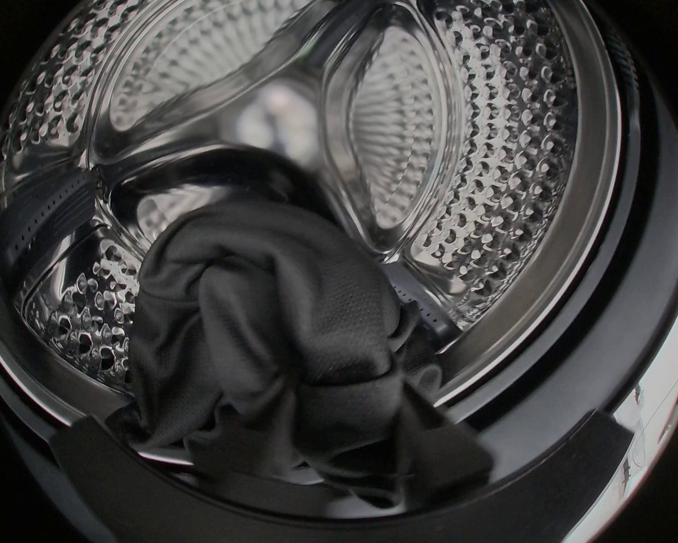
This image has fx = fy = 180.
How far into the scene is the spot at (x=306, y=106), counting from the camera? (in cm) A rough figure will do. Number only.

14

